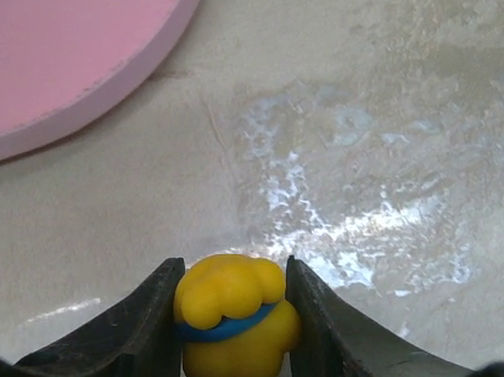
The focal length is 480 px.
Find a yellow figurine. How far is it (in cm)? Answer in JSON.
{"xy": [229, 333], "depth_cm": 10.3}
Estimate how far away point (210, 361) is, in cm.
10.5
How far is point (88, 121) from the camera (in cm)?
15.6
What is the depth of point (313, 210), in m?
0.164
